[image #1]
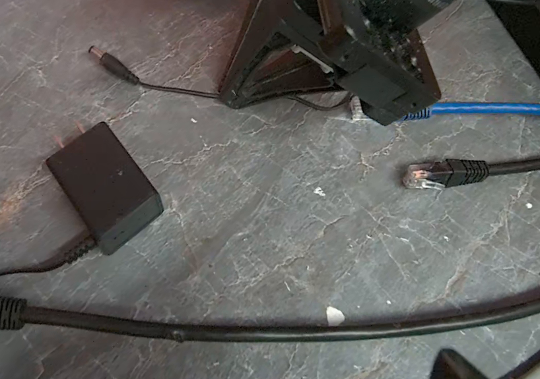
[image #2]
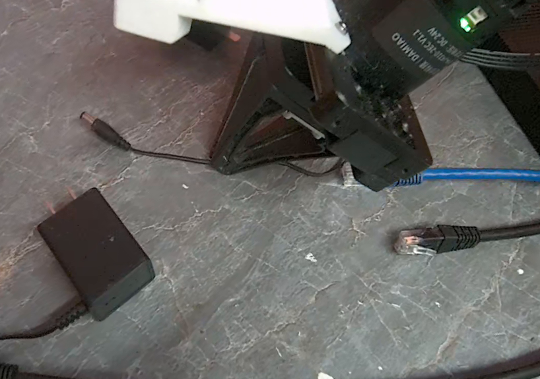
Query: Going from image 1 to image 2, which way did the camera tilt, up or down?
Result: up
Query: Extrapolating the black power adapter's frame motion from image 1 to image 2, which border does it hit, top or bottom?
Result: bottom
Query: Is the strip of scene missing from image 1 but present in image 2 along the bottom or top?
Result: top
